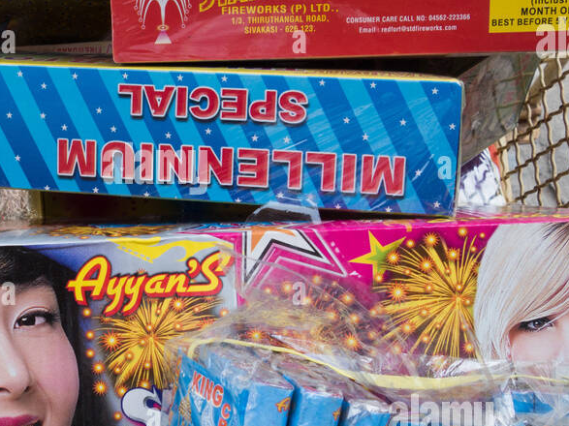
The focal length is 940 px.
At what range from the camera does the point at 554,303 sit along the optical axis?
83 centimetres

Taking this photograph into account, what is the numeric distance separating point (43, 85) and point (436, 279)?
368 millimetres

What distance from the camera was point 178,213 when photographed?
89cm

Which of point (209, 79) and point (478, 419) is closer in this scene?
point (478, 419)

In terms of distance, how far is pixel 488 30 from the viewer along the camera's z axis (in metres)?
0.82

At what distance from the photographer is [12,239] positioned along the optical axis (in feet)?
2.56

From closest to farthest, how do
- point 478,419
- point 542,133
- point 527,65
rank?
1. point 478,419
2. point 527,65
3. point 542,133

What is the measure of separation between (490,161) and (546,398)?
583 millimetres

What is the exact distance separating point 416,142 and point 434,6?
4.5 inches

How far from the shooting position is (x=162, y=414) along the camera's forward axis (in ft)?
2.38

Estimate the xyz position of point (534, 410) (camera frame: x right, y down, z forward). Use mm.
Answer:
(145, 117, 580)

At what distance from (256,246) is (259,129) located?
0.10 meters

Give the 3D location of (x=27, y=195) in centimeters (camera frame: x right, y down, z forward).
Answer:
(-25, -2, 90)

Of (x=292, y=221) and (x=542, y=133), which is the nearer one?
(x=292, y=221)

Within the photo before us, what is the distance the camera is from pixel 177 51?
0.80 meters

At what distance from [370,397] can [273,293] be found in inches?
8.6

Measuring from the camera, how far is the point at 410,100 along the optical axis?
31.8 inches

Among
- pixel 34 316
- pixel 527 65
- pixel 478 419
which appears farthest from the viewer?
pixel 527 65

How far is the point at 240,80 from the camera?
0.79m

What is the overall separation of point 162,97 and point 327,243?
7.3 inches

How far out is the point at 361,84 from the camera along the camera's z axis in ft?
2.63

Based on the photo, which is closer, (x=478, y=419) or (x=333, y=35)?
(x=478, y=419)

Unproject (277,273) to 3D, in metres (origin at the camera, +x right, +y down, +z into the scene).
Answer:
(-0.01, 0.05, 0.78)
